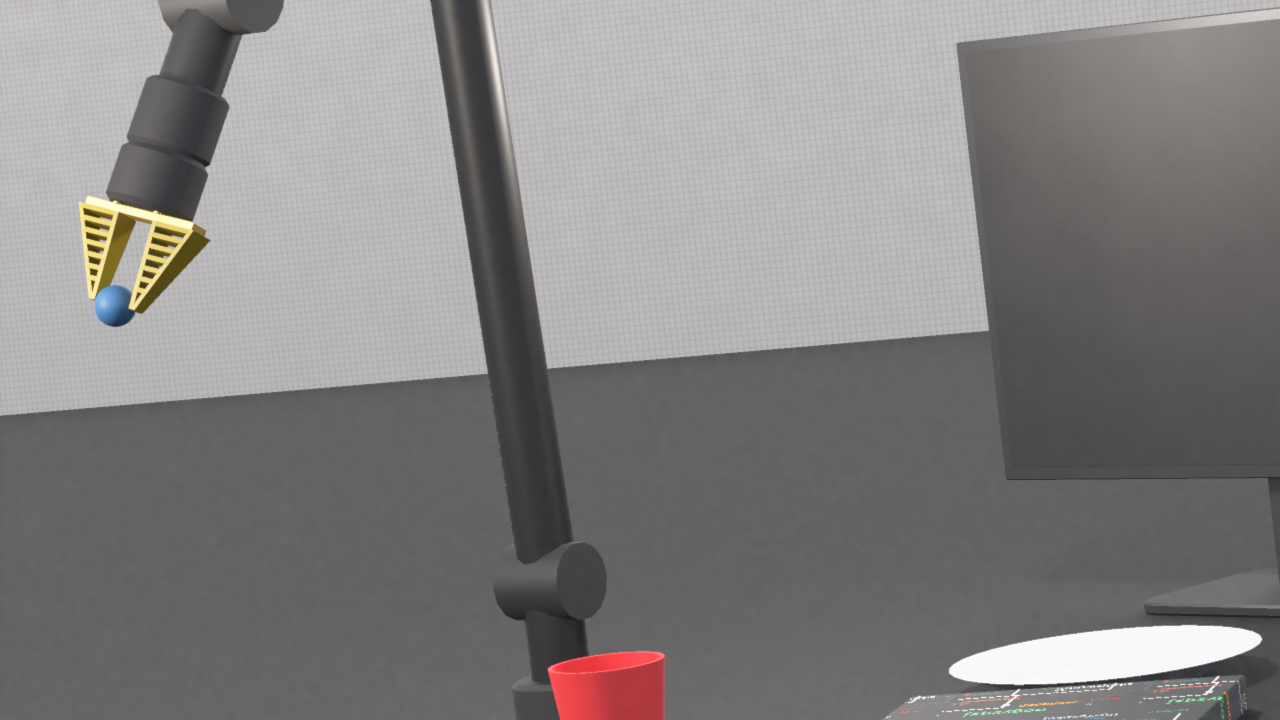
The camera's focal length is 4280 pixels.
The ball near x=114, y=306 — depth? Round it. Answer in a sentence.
The estimated depth of the ball near x=114, y=306 from the camera is 2.9 m.
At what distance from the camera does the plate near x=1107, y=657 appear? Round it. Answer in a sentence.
Measured from the camera, the plate near x=1107, y=657 is 3.2 m away.
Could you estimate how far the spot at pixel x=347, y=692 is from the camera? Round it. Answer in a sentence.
Measured from the camera, the spot at pixel x=347, y=692 is 3.6 m away.
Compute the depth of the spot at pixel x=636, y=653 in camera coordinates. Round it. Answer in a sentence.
Along the camera's viewing axis, the spot at pixel x=636, y=653 is 2.9 m out.
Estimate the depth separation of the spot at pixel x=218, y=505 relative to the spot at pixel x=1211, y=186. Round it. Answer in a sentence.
Subtracting the depth of the spot at pixel x=1211, y=186 from that of the spot at pixel x=218, y=505 gives 1.8 m.
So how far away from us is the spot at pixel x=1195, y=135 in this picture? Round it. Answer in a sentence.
Judging by eye, the spot at pixel x=1195, y=135 is 3.5 m from the camera.
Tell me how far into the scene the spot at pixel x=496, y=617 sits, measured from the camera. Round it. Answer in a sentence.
The distance from the camera to the spot at pixel x=496, y=617 is 3.9 m.
